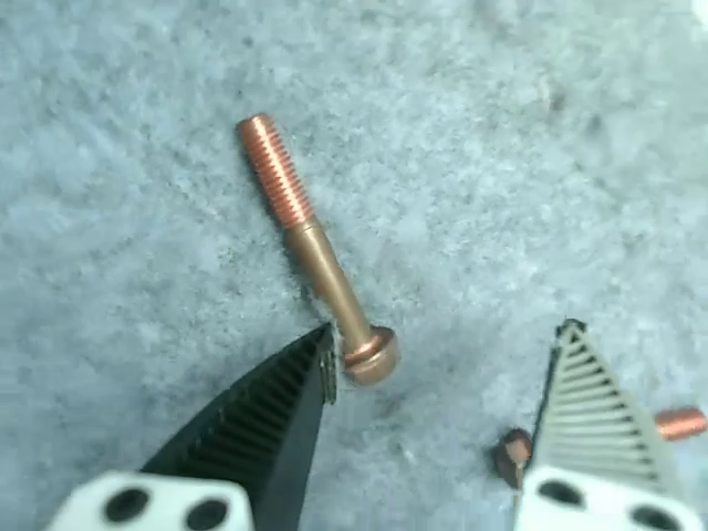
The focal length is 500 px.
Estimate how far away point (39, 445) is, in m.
0.14
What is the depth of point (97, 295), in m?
0.13
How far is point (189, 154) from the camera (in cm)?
12.4
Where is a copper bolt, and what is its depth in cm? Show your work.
Pixel: (315, 249)
Edges: (259, 115), (381, 379)
Size in the image = sqrt((381 - 259)^2 + (379 - 115)^2) = 291 px
Actual size: about 7.5 cm
Distance from the camera = focal length * actual size / size in the image = 500 * 7.5 / 291 = 12.9 cm
